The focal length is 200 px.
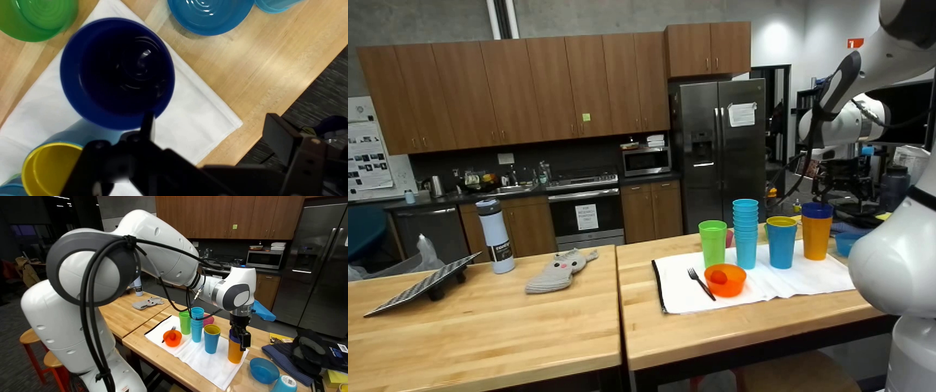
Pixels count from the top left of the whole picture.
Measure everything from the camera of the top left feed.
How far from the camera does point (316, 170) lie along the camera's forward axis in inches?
3.28

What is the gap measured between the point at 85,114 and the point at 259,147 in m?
1.521

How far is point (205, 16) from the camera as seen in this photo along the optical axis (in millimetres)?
312

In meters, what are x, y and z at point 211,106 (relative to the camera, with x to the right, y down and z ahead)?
(0.065, 0.014, 0.349)

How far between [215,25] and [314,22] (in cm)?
15.8

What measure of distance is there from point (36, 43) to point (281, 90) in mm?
414

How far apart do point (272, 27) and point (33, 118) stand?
1.396 feet

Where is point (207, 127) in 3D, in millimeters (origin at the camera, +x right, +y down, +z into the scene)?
(60, 52, 358)

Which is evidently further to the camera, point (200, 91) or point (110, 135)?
point (200, 91)

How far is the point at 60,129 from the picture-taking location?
35.6cm

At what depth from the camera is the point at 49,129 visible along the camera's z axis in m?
0.351

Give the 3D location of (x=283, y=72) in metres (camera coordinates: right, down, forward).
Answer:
(0.185, -0.043, 0.337)

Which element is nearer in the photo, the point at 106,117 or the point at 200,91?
the point at 106,117

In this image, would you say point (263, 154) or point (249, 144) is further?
point (263, 154)

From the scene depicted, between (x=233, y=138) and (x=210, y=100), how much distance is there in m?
0.089

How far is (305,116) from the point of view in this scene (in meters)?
1.466

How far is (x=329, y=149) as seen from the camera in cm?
11.1

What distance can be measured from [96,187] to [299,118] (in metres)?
1.686

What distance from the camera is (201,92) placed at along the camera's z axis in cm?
34.3

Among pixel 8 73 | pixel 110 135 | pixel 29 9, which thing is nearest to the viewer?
pixel 110 135

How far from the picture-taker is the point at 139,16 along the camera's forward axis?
1.021 ft

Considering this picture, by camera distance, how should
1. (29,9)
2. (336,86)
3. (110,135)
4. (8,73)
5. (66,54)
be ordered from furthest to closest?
1. (336,86)
2. (8,73)
3. (29,9)
4. (110,135)
5. (66,54)

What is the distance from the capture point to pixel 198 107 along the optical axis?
0.350m
